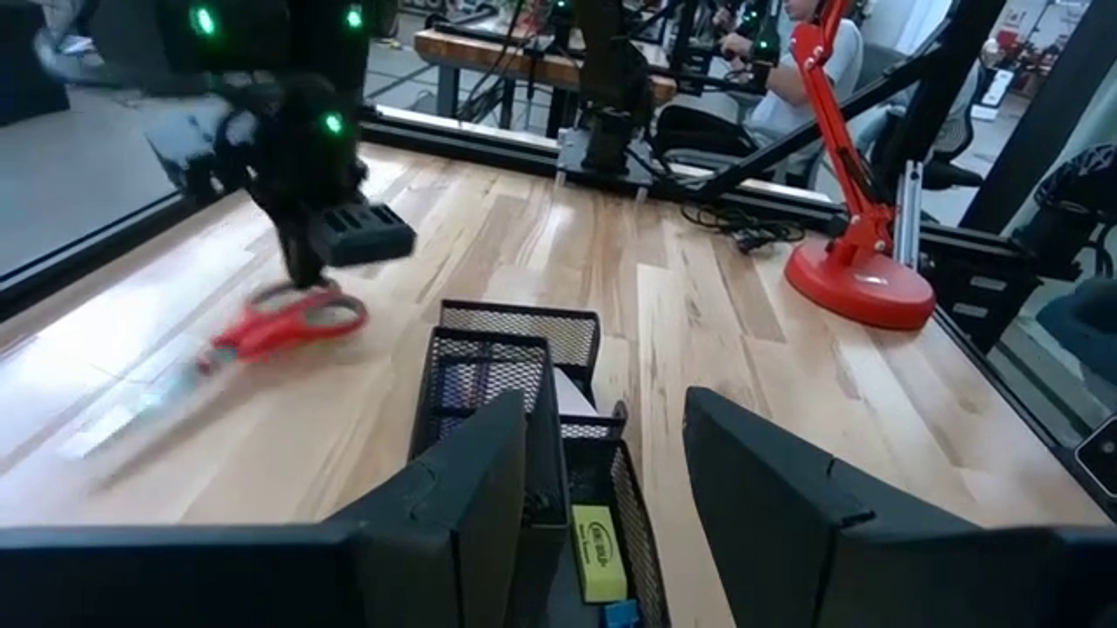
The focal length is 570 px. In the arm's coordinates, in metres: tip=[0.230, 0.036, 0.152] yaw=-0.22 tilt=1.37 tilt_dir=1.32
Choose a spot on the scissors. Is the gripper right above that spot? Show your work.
Scissors: pixel (292, 316)
Spot straight below the gripper: below the image
Offset right in the image ≈ -0.172 m
Offset up in the image ≈ 0.243 m
Image right, in the arm's axes = (cos(yaw), sin(yaw)) = (cos(-0.22), sin(-0.22)) = (0.976, -0.218)
Image up, in the arm's axes = (-sin(yaw), cos(yaw)) = (0.218, 0.976)
Move = offset right · image right + offset up · image up = -0.172 · (0.976, -0.218) + 0.243 · (0.218, 0.976) = (-0.115, 0.275) m
Goal = tip + move = (0.230, 0.036) + (-0.115, 0.275) = (0.115, 0.311) m
Length of the move = √((-0.115)² + 0.275²) = 0.298 m
Lined up (within 0.02 m)? 0.298 ≥ 0.02, so no
